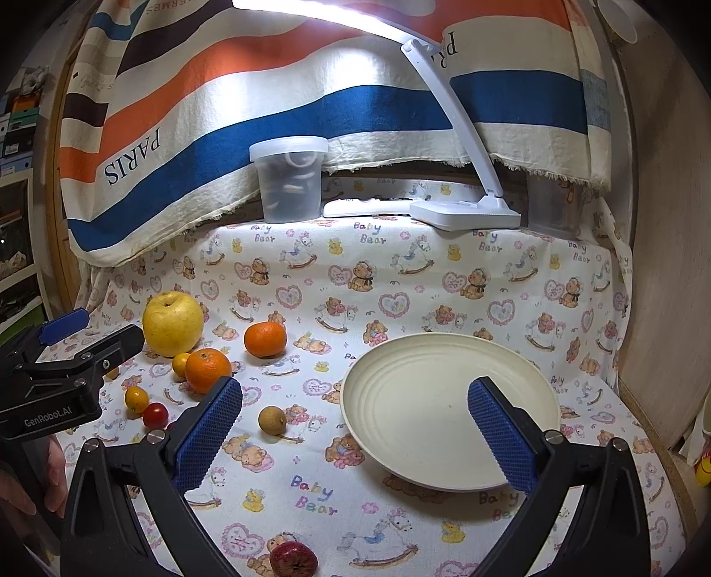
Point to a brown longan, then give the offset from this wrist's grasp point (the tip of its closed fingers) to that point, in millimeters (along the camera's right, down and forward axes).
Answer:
[272, 418], offset (-67, 59, 67)

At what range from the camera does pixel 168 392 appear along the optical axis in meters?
0.233

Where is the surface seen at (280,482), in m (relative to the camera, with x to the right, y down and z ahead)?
(-0.053, 0.131, 0.157)

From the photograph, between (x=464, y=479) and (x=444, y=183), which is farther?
(x=444, y=183)

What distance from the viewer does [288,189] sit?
307 millimetres

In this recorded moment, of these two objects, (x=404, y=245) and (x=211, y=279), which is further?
(x=211, y=279)

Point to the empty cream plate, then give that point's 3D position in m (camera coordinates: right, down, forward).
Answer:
(400,399), at (0.041, 0.092, 0.235)

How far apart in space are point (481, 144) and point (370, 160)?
138 mm

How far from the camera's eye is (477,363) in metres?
0.271

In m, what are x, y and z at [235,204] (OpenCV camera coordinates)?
(-0.162, -0.128, 0.327)

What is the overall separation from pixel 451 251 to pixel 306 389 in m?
0.211

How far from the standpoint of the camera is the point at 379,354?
0.910 ft

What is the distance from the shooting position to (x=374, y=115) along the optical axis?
27.9 centimetres

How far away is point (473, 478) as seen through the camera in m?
0.145

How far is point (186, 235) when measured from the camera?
1.116 feet

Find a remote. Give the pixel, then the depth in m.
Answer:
(368, 206), 0.335 m

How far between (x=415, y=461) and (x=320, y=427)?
3.34 inches

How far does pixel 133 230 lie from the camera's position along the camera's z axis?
12.04 inches

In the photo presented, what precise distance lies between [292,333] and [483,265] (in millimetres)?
249

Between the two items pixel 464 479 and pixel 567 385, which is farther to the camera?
pixel 567 385
